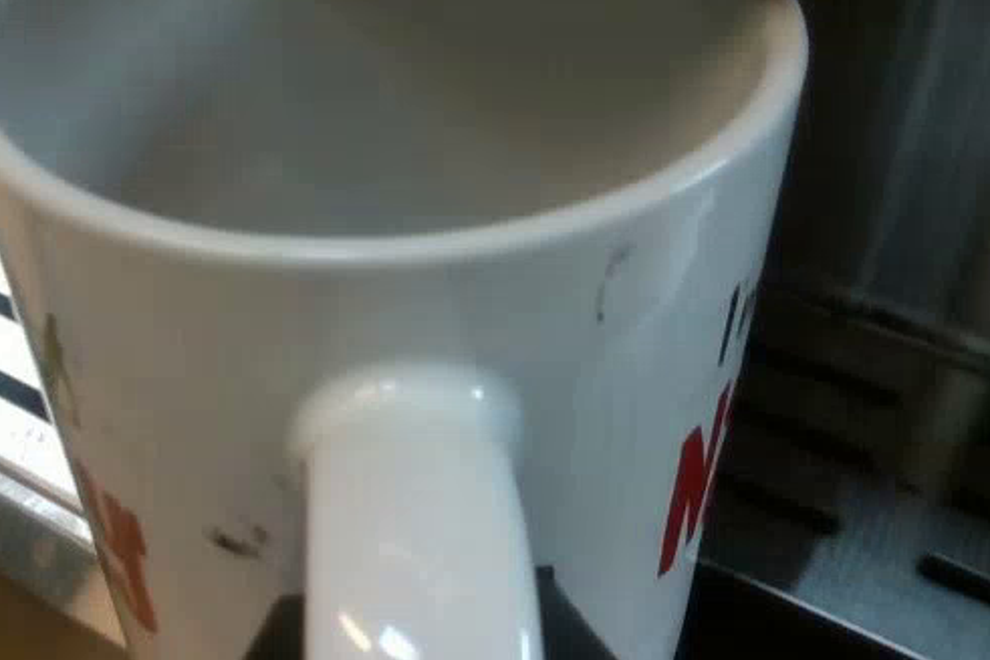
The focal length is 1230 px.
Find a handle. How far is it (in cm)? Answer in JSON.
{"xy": [426, 658], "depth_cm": 8.3}
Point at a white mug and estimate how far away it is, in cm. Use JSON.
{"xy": [382, 194], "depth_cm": 18.1}
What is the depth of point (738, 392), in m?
0.228
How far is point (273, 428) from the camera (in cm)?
10.9
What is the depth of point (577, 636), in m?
0.092
